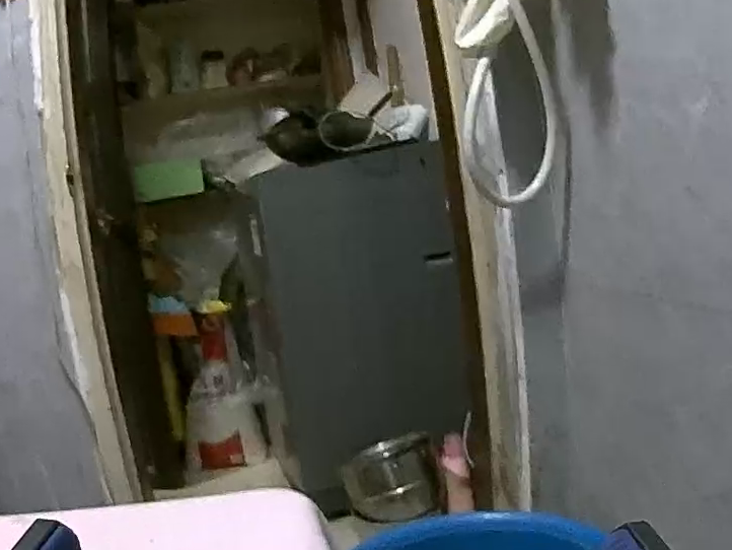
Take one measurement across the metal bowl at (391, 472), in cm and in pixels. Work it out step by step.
True size ≈ 19.6 cm
Opposite edges: (346, 494), (436, 469)
Size in the image = √((436 - 346)² + (494 - 469)²) = 93 px
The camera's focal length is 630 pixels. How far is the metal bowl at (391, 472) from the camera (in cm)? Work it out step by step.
Distance from the camera = focal length × true size / size in the image = 630 × 19.6 / 93 = 132.8 cm
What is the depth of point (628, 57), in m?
0.76
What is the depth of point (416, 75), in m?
1.69
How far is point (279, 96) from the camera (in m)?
2.20
